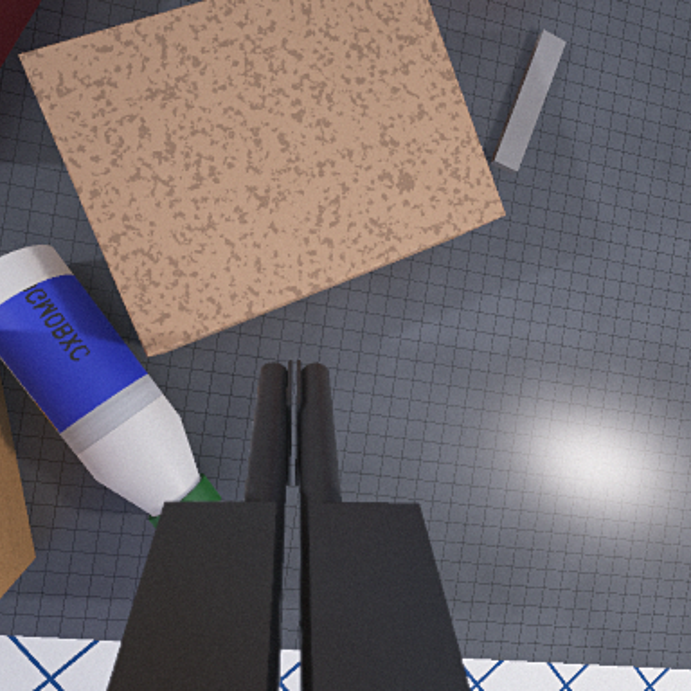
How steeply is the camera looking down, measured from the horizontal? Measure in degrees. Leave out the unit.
76

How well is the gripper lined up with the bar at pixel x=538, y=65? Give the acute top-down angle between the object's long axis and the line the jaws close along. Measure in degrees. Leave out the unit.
69

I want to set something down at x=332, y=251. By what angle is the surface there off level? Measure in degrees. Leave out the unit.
0

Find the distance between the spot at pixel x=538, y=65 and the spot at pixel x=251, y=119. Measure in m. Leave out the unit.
0.177

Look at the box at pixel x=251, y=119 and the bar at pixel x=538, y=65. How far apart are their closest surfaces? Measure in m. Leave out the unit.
0.038

